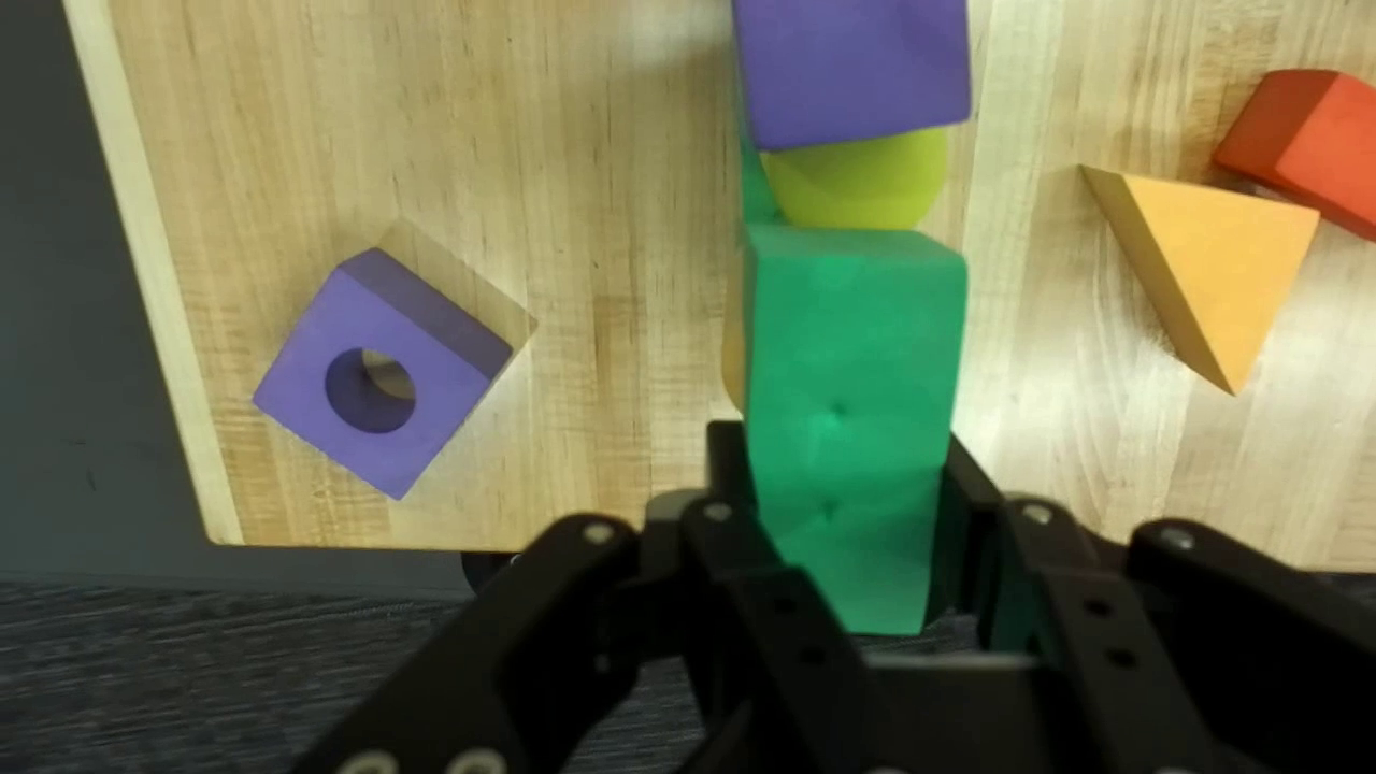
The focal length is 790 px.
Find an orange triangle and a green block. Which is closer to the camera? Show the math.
Orange triangle: at (1216, 243), depth ≈ 28.4 cm
Green block: at (853, 291), depth ≈ 14.0 cm
Depths: 14.0 < 28.4
Closer to the camera: green block
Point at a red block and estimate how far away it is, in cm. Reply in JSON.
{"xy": [1302, 135], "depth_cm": 27.0}
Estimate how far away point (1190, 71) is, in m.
0.299
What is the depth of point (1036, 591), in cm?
10.0
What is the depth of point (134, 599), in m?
1.705
